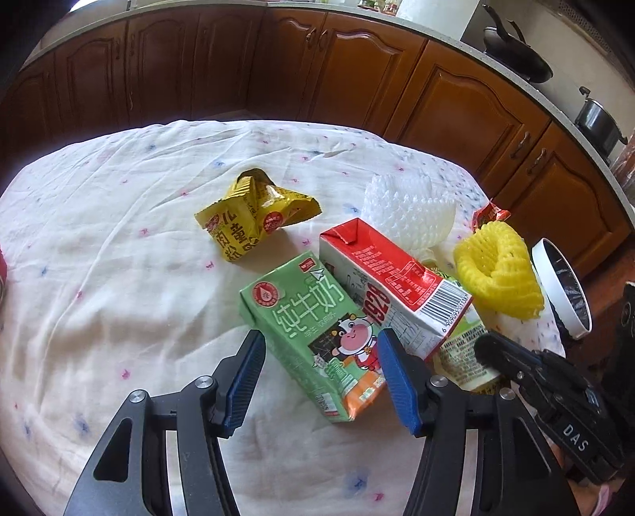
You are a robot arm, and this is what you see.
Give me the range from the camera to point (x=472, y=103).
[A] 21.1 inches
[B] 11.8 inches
A
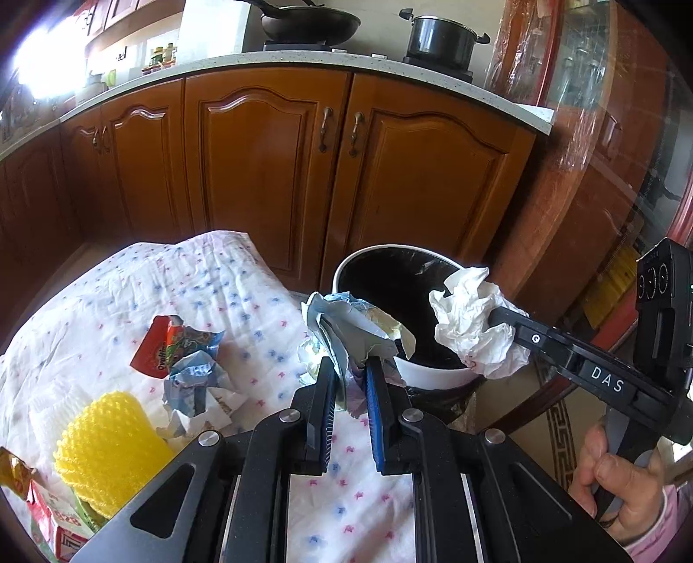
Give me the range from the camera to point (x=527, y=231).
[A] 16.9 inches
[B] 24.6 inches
B
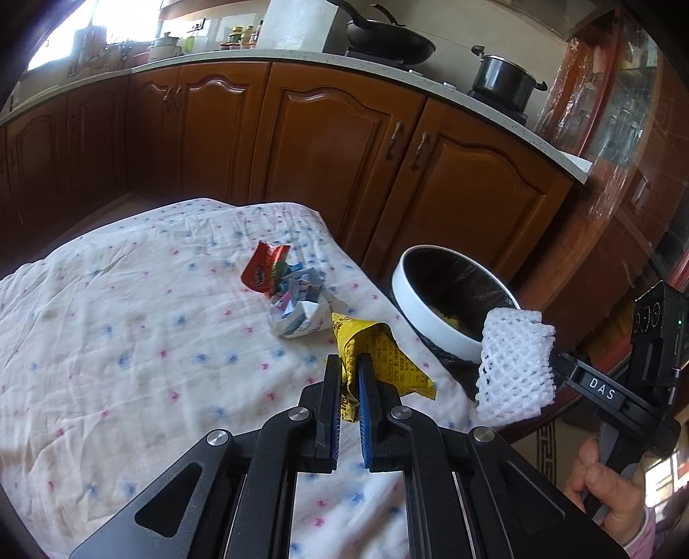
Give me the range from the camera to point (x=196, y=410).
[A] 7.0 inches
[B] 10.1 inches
A
